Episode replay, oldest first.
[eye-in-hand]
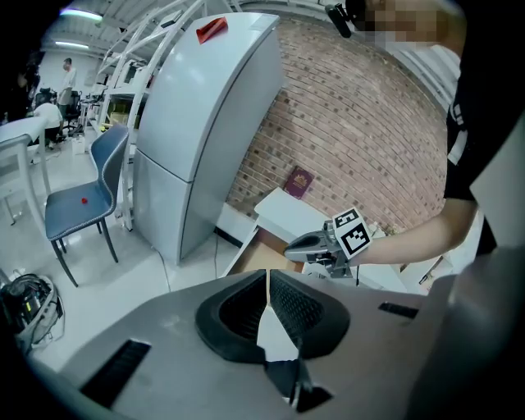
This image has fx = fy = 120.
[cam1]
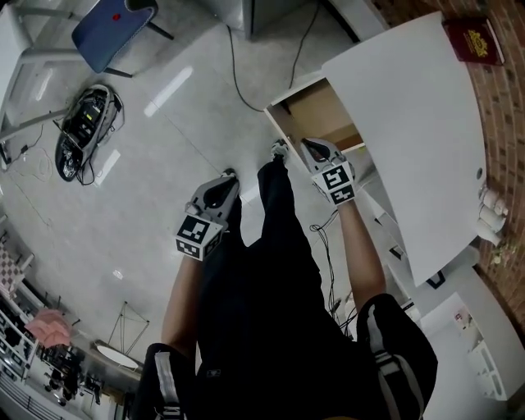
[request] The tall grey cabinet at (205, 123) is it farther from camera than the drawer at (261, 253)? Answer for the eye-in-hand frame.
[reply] No
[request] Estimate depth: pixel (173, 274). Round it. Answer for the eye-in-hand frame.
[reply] Its depth is about 28 in.
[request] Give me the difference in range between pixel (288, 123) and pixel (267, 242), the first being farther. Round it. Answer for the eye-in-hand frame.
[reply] 7 in farther.
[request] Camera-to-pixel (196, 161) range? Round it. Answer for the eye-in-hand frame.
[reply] About 18 in from the camera.
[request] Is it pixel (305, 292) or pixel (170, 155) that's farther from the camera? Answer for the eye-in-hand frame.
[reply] Pixel (170, 155) is more distant.
